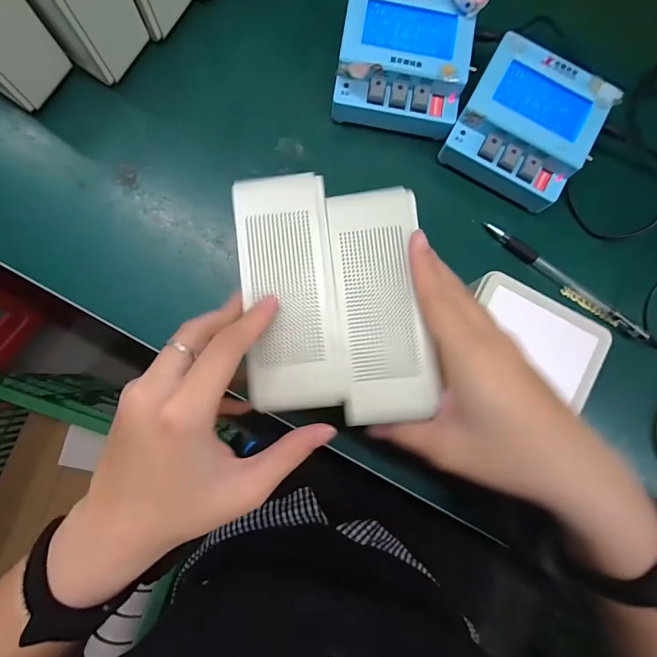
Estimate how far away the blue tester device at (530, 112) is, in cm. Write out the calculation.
Edges: (566, 59), (494, 191)
Actual size across the view ≈ 12.5 cm
Apparent size = √((566 − 494)² + (191 − 59)²) = 150 px
Focal length ≈ 390 px
Distance from the camera = focal length × actual size / apparent size = 390 × 12.5 / 150 = 32.5 cm
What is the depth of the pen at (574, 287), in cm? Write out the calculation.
Edges: (483, 222), (656, 347)
Actual size across the view ≈ 18.1 cm
Apparent size = √((656 − 483)² + (347 − 222)²) = 213 px
Distance from the camera = focal length × actual size / apparent size = 390 × 18.1 / 213 = 33.1 cm
